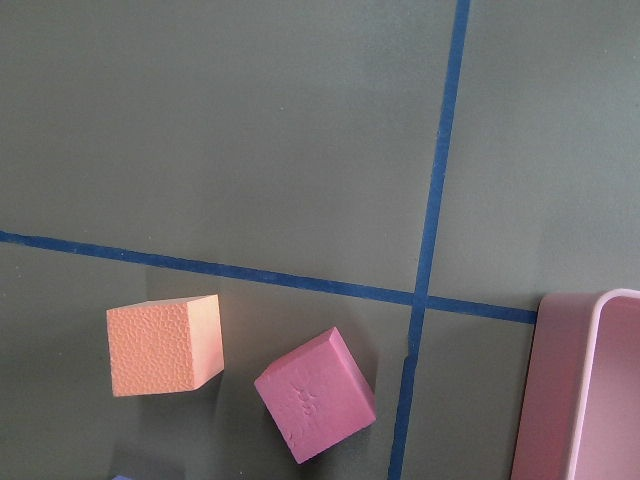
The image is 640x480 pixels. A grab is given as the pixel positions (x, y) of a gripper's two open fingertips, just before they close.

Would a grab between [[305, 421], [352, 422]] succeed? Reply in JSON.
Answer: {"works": false, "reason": "too_narrow"}

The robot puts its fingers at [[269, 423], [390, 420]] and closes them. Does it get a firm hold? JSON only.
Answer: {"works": true}

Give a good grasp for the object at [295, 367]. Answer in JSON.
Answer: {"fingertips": [[267, 348], [353, 439]]}

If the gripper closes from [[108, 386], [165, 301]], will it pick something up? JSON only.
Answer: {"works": false, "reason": "finger_hits_object"}

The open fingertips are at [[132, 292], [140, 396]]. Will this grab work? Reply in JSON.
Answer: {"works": true}

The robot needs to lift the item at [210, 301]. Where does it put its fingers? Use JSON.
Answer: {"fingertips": [[149, 399], [181, 284]]}

